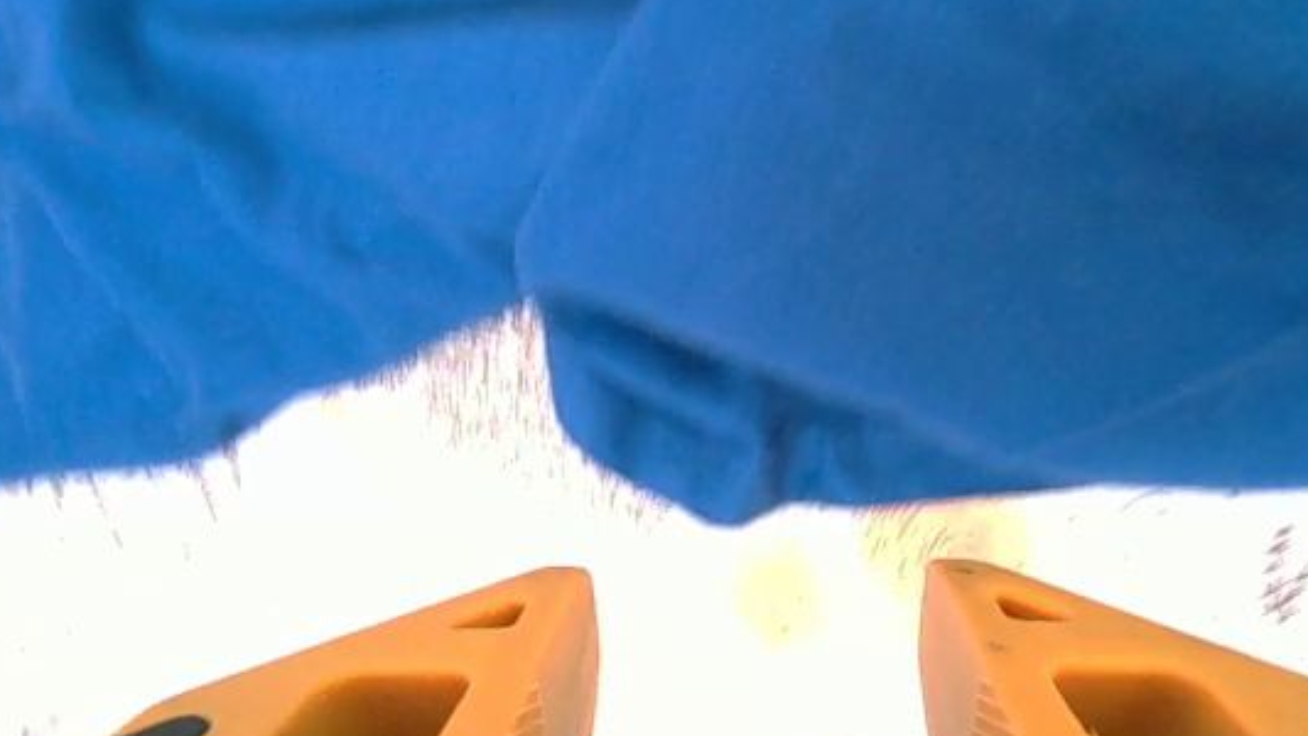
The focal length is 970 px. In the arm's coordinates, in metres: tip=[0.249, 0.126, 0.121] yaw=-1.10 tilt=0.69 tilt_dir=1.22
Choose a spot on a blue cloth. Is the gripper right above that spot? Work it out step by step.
Blue cloth: pixel (982, 84)
Going straight down, the gripper lands at: (1023, 449)
Error right in the image ≈ 0.000 m
Error up in the image ≈ 0.065 m
Image right, in the arm's axes = (cos(yaw), sin(yaw)) = (cos(-1.10), sin(-1.10)) = (0.454, -0.891)
Image up, in the arm's axes = (-sin(yaw), cos(yaw)) = (0.891, 0.454)
Move = error right × image right + error up × image up = 0.000 × (0.454, -0.891) + 0.065 × (0.891, 0.454) = (0.058, 0.030) m
Target = tip + move = (0.249, 0.126) + (0.058, 0.030) = (0.307, 0.156) m
Distance to move = √(0.058² + 0.030²) = 0.065 m
Lined up (within 0.02 m)? 0.065 ≥ 0.02, so no
